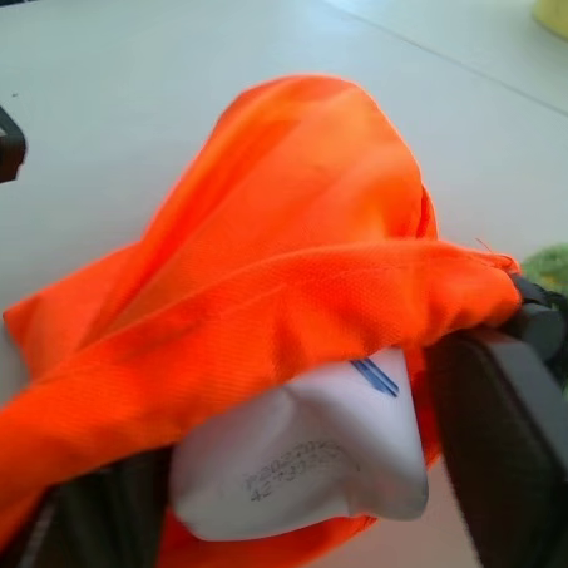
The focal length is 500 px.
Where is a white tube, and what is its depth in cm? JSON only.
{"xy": [299, 458], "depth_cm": 7.2}
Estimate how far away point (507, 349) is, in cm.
7.0
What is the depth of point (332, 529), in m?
0.09
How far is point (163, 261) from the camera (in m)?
0.09
